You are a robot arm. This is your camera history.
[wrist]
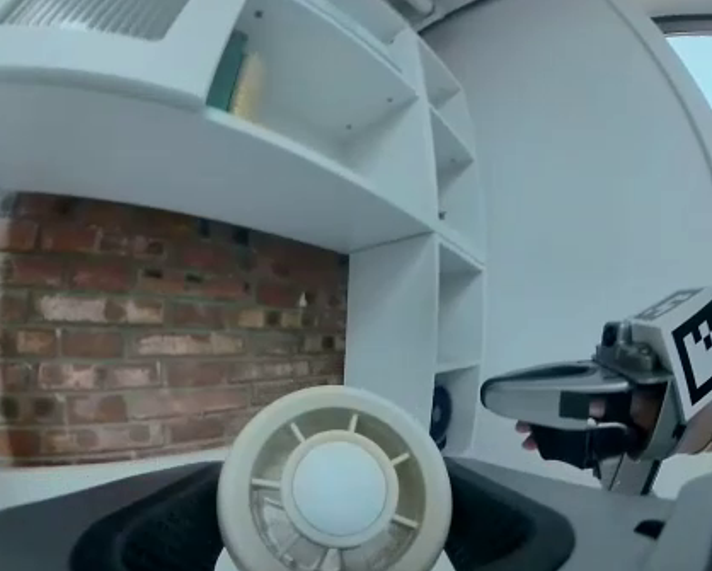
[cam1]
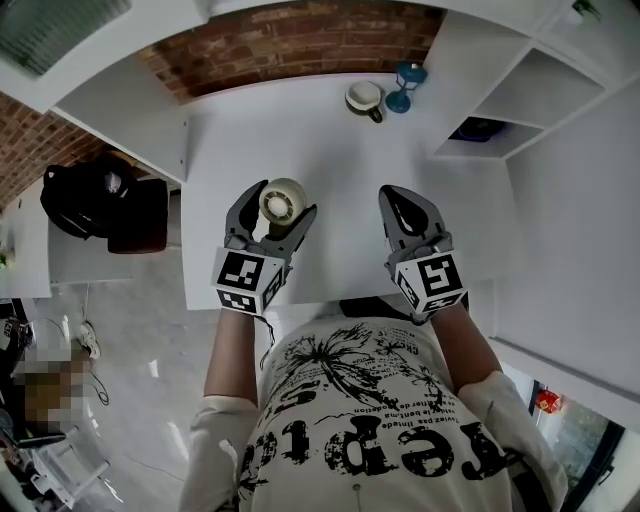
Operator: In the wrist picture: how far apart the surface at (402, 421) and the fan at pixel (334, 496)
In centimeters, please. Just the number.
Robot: 3.7
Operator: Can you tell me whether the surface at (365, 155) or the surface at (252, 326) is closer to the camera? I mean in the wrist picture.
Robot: surface at (252, 326)
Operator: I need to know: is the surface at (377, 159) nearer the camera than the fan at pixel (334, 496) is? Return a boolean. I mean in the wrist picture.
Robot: False
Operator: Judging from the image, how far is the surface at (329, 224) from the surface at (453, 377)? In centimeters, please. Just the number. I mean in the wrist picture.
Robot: 51.5
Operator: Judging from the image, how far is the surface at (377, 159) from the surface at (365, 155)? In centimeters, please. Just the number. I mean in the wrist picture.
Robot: 4.7
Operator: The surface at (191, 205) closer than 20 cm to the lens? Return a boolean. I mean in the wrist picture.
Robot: False
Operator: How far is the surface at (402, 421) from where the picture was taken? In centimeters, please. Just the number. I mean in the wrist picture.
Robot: 8.7
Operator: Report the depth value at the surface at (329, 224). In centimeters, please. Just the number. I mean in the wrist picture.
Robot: 49.6
